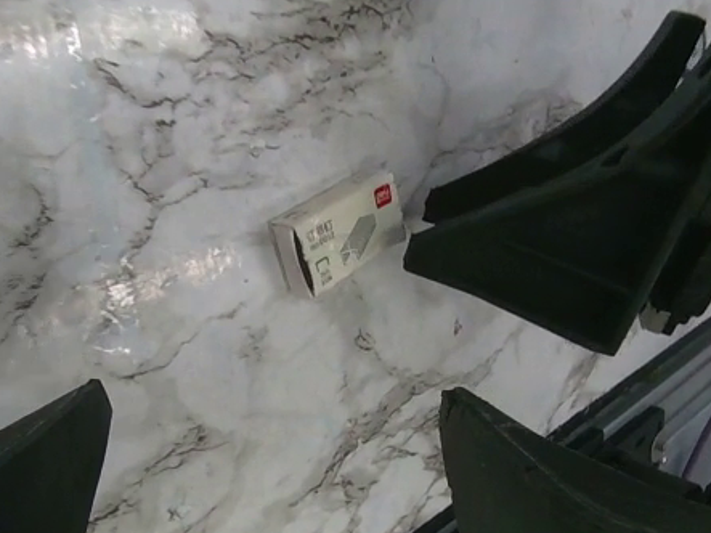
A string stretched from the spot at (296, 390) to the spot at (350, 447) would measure 5.0 cm.
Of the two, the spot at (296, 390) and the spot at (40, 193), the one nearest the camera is the spot at (40, 193).
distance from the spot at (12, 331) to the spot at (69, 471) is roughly 8.1 cm
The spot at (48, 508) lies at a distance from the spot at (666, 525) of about 9.7 cm.
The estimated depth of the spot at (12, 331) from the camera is 17.8 cm.
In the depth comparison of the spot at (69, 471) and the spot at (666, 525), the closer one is the spot at (666, 525).
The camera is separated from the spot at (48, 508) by 10.5 cm.
